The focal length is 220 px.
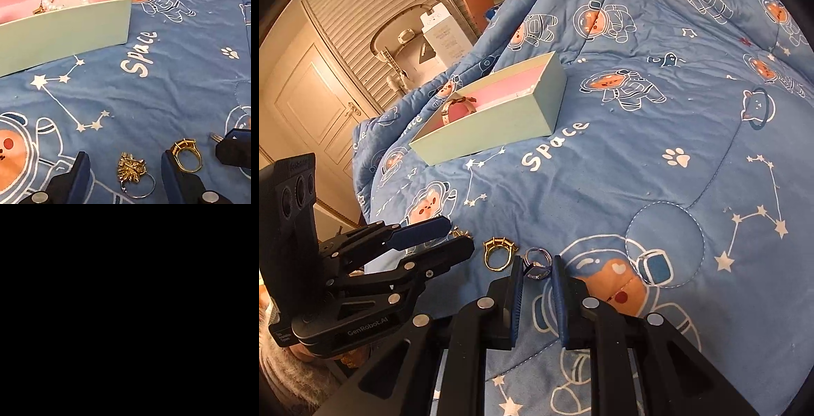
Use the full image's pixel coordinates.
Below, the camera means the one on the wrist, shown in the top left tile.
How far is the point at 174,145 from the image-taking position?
14.2 cm

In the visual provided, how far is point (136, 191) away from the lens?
12.0cm

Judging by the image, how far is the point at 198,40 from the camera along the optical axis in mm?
228

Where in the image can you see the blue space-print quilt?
(198, 45)

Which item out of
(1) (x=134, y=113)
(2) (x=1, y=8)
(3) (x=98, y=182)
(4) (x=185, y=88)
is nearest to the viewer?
(3) (x=98, y=182)

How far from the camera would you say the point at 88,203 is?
112mm

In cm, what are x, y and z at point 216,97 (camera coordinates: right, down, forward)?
(7.9, -0.4, 17.8)

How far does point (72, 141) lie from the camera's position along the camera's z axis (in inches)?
5.38

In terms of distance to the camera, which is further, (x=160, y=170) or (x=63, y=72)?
(x=63, y=72)

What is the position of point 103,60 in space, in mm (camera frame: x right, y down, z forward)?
(-19, -36, 187)

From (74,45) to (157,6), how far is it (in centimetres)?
14.2

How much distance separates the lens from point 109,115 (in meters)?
0.15

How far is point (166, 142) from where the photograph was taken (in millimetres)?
145

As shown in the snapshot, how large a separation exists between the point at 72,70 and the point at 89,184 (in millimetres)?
96

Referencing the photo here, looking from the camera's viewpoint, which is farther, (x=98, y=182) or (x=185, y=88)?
(x=185, y=88)

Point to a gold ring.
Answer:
(186, 153)

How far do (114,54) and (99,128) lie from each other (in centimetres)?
7.8

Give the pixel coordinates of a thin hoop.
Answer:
[133,173]

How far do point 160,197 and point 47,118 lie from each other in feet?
0.30

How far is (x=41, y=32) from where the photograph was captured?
158 mm
